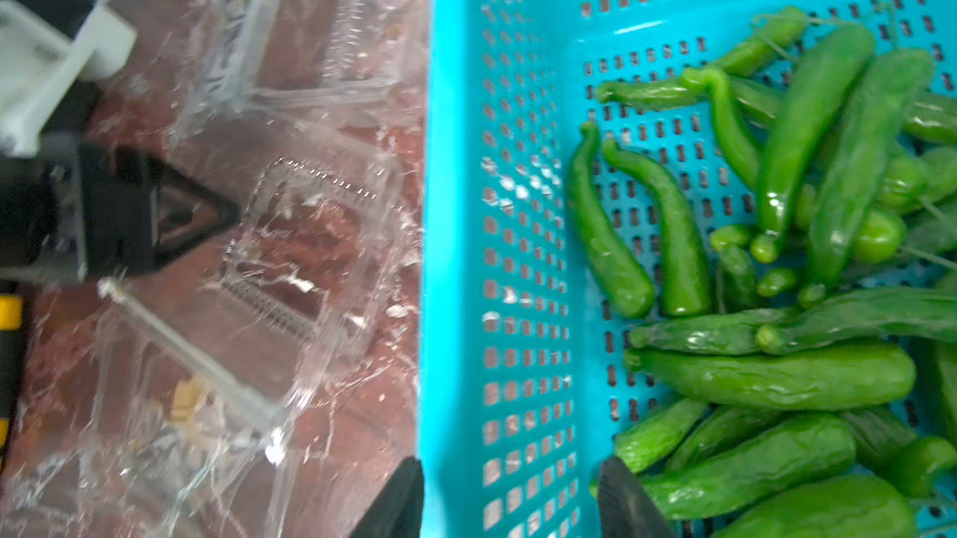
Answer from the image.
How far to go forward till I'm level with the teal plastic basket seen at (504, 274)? approximately 64 millimeters
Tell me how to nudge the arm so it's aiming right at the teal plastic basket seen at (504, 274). left: 2 millimeters, up: 18 millimeters
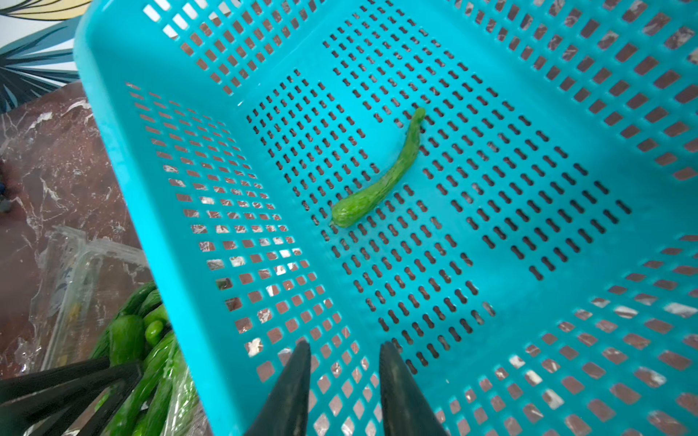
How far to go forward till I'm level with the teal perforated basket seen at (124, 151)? approximately 56 millimeters
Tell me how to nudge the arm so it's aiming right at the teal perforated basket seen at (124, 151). left: 107 millimeters, up: 60 millimeters
